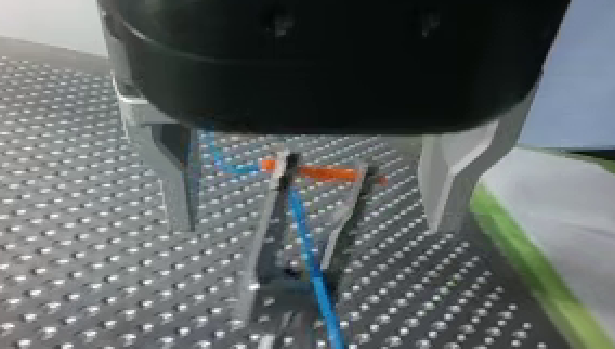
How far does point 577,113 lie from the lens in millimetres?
923

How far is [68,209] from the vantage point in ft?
1.419

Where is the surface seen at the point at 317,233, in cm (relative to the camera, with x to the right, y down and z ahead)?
(0.7, 4.4, 49.6)

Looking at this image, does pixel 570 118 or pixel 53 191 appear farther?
pixel 570 118

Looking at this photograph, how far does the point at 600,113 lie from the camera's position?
92.9 centimetres

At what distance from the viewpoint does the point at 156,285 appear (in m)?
0.386

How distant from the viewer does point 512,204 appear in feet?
2.195

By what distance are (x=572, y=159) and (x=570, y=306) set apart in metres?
0.412

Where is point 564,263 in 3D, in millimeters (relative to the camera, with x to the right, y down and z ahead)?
(218, 76, 577)

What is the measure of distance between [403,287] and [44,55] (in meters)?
0.449

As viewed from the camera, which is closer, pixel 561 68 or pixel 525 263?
pixel 525 263

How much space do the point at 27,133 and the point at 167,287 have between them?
0.691 ft

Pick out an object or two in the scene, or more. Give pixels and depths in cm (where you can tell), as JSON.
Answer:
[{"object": "forked clip", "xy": [267, 243], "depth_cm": 20.2}, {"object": "thin blue cable", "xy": [323, 295]}]

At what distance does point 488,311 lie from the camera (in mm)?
466

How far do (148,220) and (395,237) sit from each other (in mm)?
198

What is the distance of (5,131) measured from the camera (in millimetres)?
502

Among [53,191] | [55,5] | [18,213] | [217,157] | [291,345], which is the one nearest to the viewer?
[291,345]

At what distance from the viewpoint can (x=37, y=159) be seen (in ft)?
1.566
